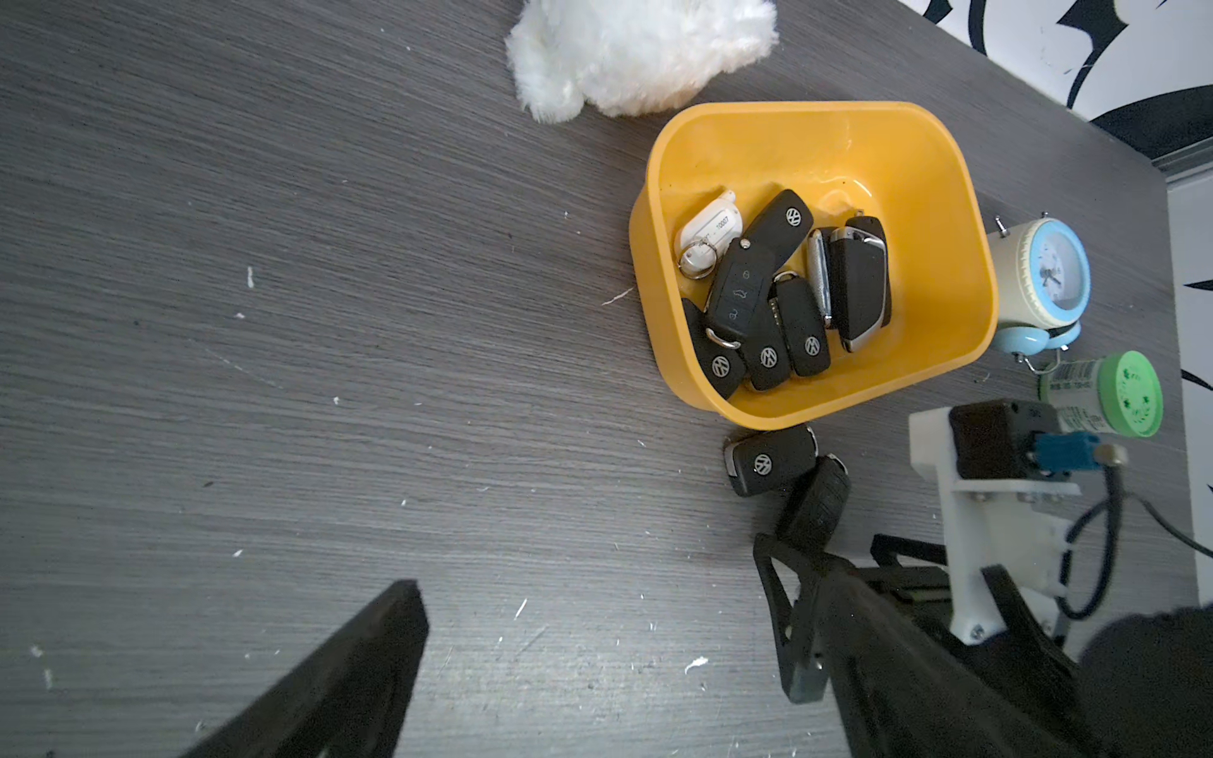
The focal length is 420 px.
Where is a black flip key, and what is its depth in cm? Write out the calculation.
Location: (764, 351)
Edge pixels: (754, 314), (773, 388)
Size in pixels = sqrt((773 - 754)^2 + (388 - 314)^2) = 76 px
Physical size: about 4.8 cm
Distance from the camera = focal length * physical size / size in pixels = 420 * 4.8 / 76 = 26.5 cm
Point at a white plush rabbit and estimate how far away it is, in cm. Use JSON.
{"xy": [629, 56], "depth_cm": 22.1}
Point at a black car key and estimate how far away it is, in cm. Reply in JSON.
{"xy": [768, 459], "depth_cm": 26.9}
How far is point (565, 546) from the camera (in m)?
0.24
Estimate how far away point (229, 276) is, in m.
0.20
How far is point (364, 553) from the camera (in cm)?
20.9
